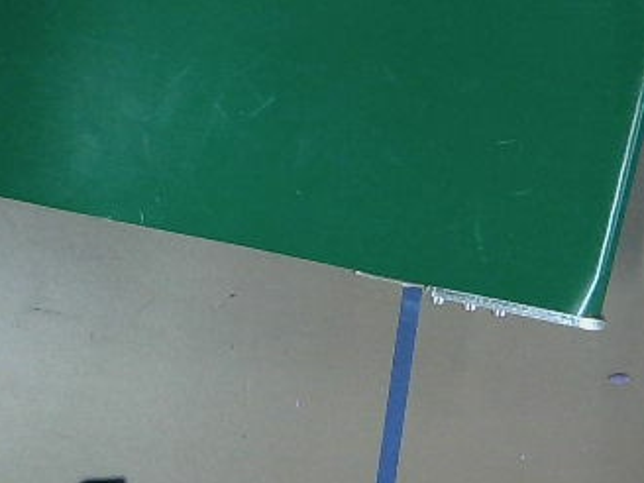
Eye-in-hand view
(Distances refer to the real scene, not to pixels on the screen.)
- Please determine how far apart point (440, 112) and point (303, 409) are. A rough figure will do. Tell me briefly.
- About 7 inches.
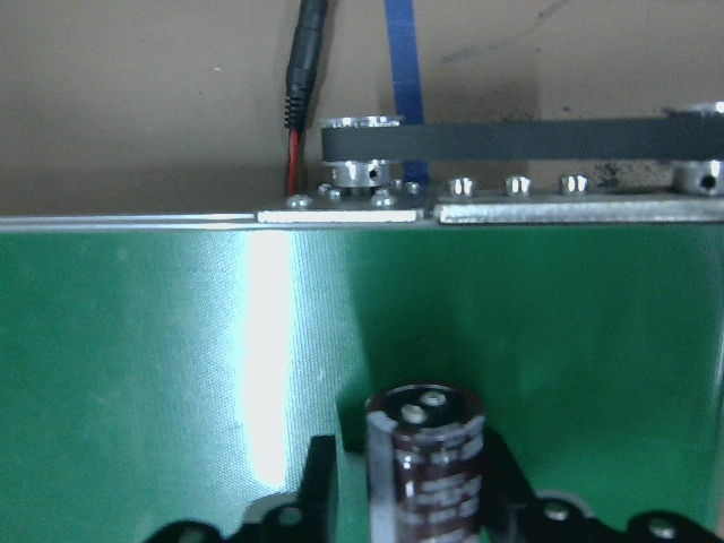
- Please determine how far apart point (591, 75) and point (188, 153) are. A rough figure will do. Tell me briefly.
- About 6 inches.
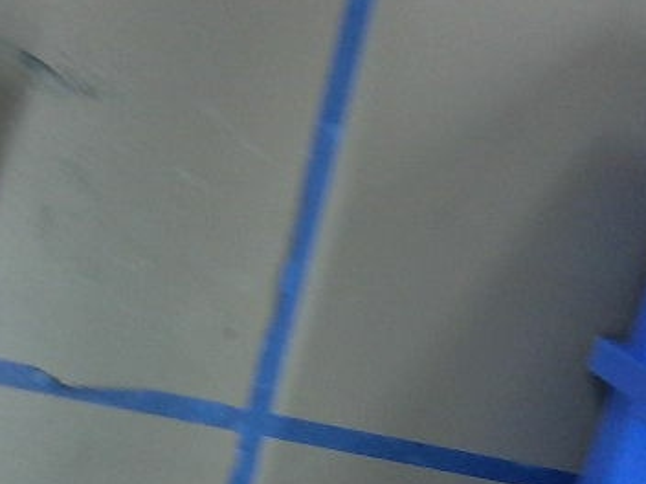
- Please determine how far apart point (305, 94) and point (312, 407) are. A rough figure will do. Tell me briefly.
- About 5 inches.
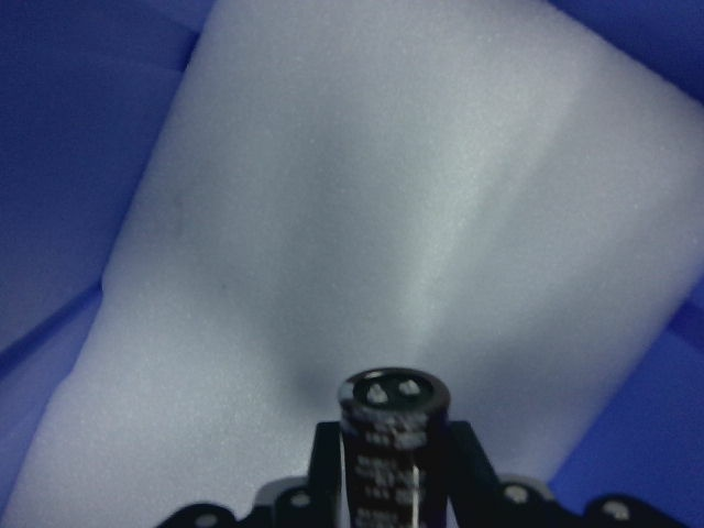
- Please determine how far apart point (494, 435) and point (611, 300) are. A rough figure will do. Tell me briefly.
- About 3 inches.
